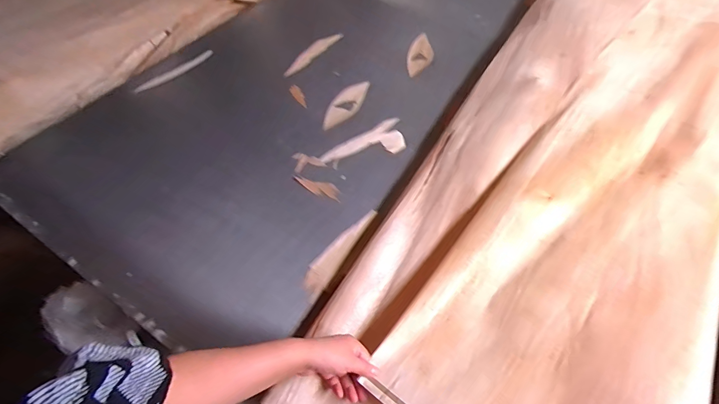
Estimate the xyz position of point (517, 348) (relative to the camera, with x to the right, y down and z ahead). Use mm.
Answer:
(226, 209, 555)

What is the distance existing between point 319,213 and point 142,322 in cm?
38.6

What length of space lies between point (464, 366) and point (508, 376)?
0.059m

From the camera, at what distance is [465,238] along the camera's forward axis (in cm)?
70.8

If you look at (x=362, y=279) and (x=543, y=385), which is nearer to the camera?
(x=543, y=385)

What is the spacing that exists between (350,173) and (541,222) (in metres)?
0.423

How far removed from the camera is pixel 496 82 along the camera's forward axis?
103.4 centimetres

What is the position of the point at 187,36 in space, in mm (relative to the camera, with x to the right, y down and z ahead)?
(-1005, -969, 2281)

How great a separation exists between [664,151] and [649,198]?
15.3 cm

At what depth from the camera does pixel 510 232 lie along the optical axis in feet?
2.276

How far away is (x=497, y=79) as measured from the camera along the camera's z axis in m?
1.043

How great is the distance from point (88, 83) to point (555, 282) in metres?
1.906

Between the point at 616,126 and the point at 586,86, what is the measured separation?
157mm

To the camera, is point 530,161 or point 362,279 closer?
point 362,279

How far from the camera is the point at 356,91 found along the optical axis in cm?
115.0

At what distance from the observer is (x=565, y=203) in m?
0.720

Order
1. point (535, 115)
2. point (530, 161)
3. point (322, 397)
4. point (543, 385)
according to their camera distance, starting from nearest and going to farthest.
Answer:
point (543, 385), point (322, 397), point (530, 161), point (535, 115)

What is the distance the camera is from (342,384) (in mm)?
575

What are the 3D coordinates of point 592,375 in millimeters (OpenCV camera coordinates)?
(301, 224, 501)

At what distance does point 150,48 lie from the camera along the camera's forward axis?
6.761 feet

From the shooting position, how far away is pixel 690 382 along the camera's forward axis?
0.470m

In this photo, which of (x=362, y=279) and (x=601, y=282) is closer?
(x=601, y=282)

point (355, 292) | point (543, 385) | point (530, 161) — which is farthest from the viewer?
point (530, 161)
